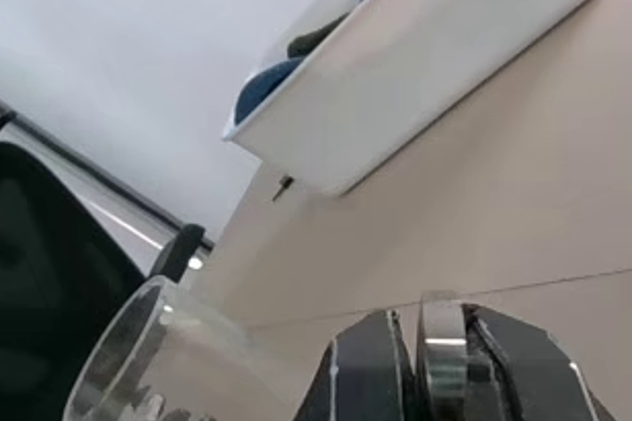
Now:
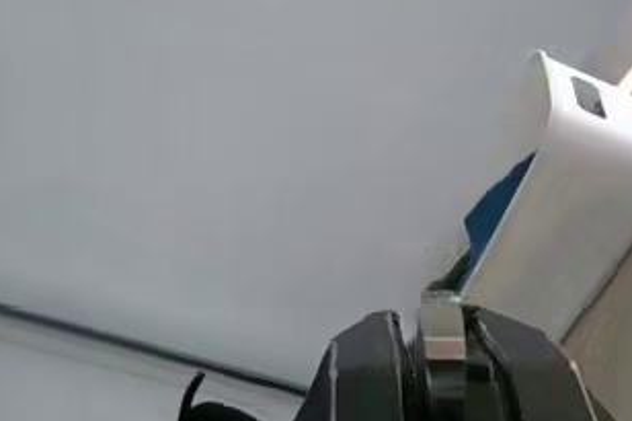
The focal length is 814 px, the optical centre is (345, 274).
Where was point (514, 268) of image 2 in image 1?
[406, 12]
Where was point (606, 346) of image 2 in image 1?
[468, 137]
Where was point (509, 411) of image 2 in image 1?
on the gripper
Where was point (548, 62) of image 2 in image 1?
out of view
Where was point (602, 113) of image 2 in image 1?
out of view
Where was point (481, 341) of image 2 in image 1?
on the gripper
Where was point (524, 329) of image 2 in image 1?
on the gripper
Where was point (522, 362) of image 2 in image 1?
on the gripper
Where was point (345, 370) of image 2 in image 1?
on the gripper
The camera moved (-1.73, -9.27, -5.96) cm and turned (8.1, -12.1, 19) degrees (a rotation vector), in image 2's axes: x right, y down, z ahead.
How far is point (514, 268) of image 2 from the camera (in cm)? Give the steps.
Same point in image 1: (406, 12)
Lens distortion: small
Without the rotation = (406, 12) rotated by (-8.1, 12.1, -19) degrees = (505, 94)
Disparity in y = 94 − 268 = -174 px
Pixels from centre = 94 − 274 = -180 px
Depth = (focal length × move down − pixels from centre × move ahead) ÷ disparity = (814 × (-9.27) − (-180) × (-5.96)) ÷ (-174) = (-7545.78 − 1072.8) ÷ (-174) = -8618.58 ÷ (-174) = 49.5 cm
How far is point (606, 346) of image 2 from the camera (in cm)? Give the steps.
Same point in image 1: (468, 137)
Lens distortion: small
Without the rotation = (468, 137) rotated by (-8.1, 12.1, -19) degrees = (610, 185)
Disparity in y = 185 − 346 = -161 px
Pixels from centre = 185 − 274 = -89 px
Depth = (focal length × move down − pixels from centre × move ahead) ÷ disparity = (814 × (-9.27) − (-89) × (-5.96)) ÷ (-161) = (-7545.78 − 530.44) ÷ (-161) = -8076.22 ÷ (-161) = 50.2 cm
